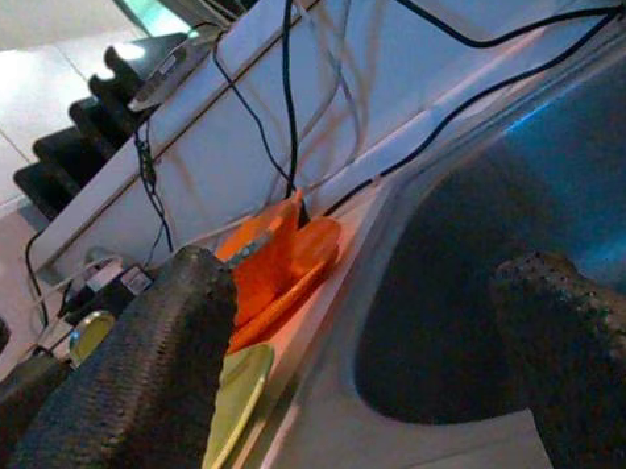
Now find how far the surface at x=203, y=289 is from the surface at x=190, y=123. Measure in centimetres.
Roughly 59.2 centimetres in a straight line.
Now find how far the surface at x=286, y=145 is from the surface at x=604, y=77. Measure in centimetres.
Roughly 33.3 centimetres in a straight line.
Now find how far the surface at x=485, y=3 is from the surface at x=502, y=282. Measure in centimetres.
Roughly 45.2 centimetres in a straight line.
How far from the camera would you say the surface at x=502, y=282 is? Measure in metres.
Somewhere near 0.096 metres.
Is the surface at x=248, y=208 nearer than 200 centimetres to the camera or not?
Yes
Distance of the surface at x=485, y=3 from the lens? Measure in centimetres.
Depth: 47.0 centimetres.
